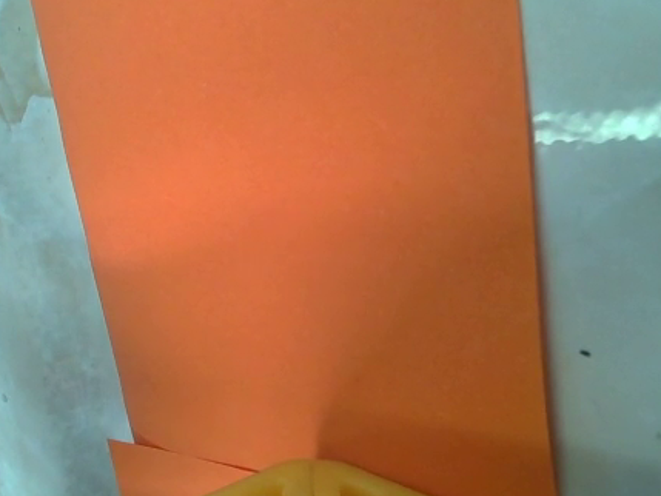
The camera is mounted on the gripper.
The nearer to the camera, of point (40,398) and the orange sheet seen at (298,193), is the orange sheet seen at (298,193).
Between point (79,222) and point (31,485), the object deeper in the scene is point (31,485).
The camera sees point (307,59) at a depth of 7.9 centimeters.
Measured in 3D, the distance from the orange sheet seen at (298,193) to point (79,222) is 7.4 centimeters.
Seen from the camera, point (356,22) lies at a depth of 7.2 centimeters.
Between point (490,193) and point (71,99), the greater distance from the camera belongs to point (71,99).
